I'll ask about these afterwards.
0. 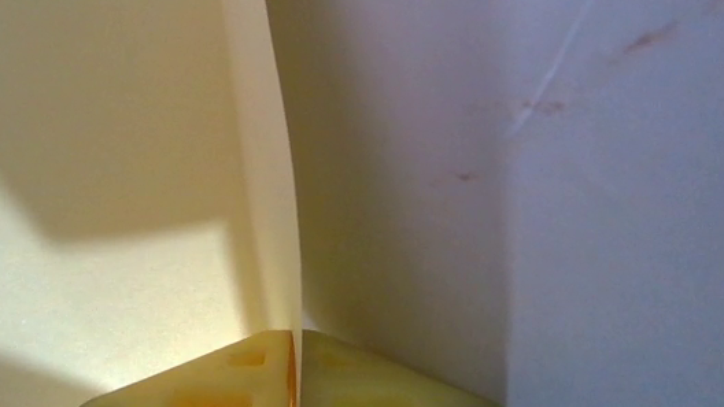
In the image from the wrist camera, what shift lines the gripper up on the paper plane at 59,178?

Left: 4.8 cm, then up: 2.0 cm.

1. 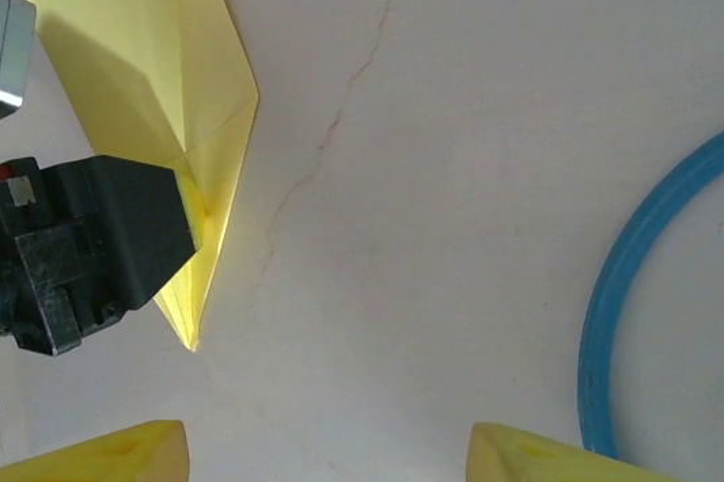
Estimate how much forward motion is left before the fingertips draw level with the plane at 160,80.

~19.9 cm.

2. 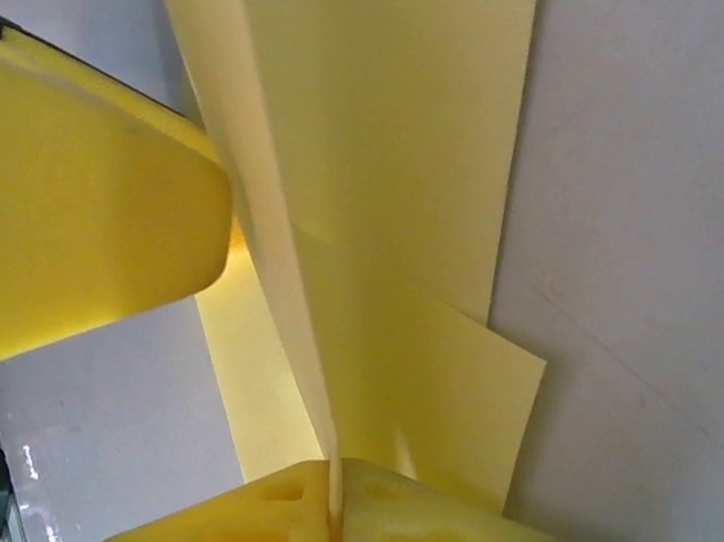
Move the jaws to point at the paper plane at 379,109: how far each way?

Right: 0.6 cm, then up: 5.5 cm.

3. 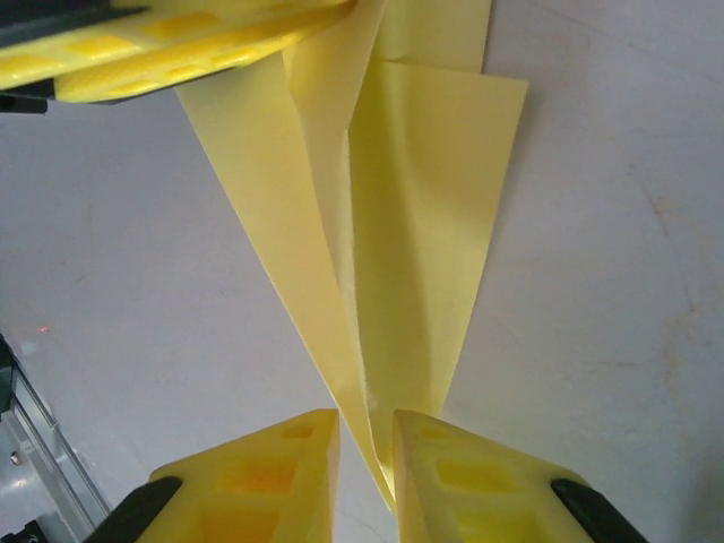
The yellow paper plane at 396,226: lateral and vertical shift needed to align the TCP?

Right: 0.6 cm, then up: 3.7 cm.

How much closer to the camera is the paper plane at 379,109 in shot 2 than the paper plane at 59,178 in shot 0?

2.3 cm.

